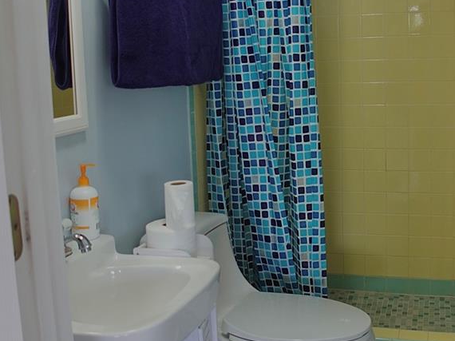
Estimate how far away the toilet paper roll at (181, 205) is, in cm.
174.9
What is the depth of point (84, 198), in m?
1.588
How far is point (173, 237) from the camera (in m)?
1.725
